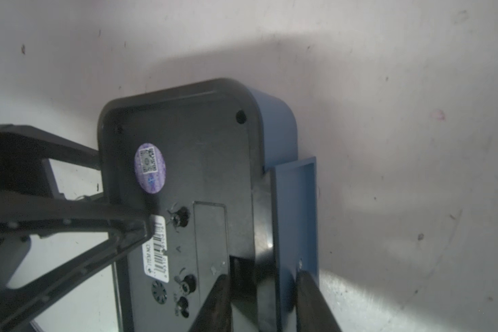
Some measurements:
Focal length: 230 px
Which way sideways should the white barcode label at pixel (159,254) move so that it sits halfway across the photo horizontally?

right

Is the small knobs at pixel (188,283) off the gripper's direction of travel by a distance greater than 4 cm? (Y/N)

N

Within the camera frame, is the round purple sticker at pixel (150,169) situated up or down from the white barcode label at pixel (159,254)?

up

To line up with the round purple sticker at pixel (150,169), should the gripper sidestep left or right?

left

